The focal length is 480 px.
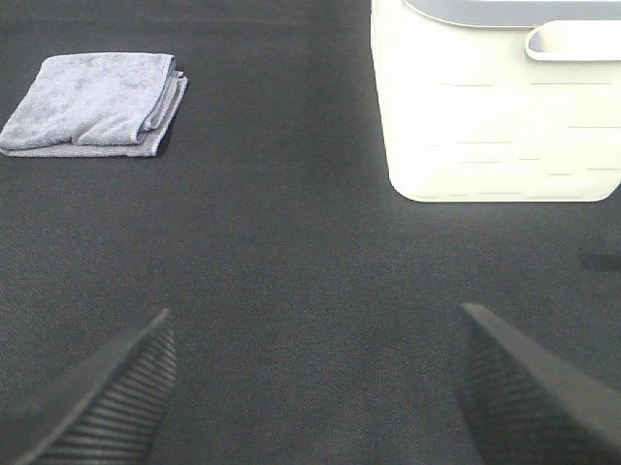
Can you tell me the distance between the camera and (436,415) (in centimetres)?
34.4

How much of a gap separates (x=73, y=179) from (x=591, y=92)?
18.43 inches

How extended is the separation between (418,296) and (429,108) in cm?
15.4

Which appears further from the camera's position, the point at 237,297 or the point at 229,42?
the point at 229,42

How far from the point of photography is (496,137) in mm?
388

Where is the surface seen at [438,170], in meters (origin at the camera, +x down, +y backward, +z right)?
(-0.039, -0.425, 0.111)

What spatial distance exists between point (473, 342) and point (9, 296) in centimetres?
42.0

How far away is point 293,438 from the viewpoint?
13.20 inches

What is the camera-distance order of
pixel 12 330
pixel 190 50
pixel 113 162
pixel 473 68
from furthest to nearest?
pixel 190 50 → pixel 113 162 → pixel 12 330 → pixel 473 68

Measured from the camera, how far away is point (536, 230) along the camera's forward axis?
448 mm

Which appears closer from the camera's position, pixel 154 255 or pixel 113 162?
pixel 154 255

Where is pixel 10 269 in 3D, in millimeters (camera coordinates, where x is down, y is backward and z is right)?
(47, -428, -262)

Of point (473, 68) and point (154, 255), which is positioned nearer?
point (473, 68)

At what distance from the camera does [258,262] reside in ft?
1.408

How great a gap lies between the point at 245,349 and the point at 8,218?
10.70 inches

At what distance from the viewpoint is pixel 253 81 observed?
1.976 ft

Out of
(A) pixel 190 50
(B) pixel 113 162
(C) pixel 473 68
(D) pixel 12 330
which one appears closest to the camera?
(C) pixel 473 68

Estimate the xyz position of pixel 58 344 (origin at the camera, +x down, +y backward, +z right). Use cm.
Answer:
(10.0, -38.2, -19.6)

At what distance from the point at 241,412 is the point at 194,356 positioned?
0.057 meters

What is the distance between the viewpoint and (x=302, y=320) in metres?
0.392

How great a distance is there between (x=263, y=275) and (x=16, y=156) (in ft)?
1.023

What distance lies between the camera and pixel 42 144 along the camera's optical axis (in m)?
0.518

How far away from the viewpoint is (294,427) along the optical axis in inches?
13.37
